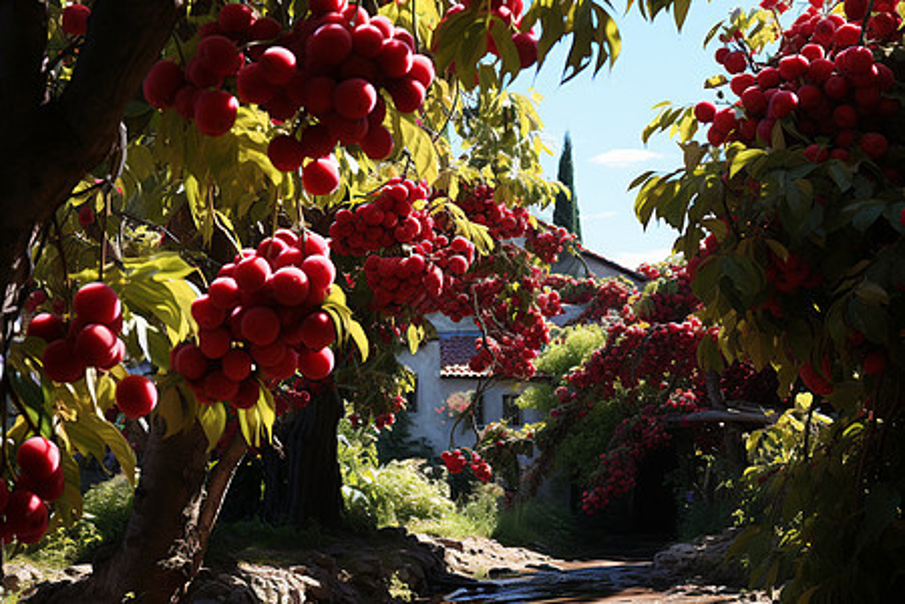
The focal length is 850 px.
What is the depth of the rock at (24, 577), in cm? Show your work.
Endpoints: (0, 581), (42, 581)
True size ≈ 39.7 cm
Size in the image = 42 - 0 = 42 px
Depth = focal length * true size / size in the image = 850 * 39.7 / 42 = 803.5 cm
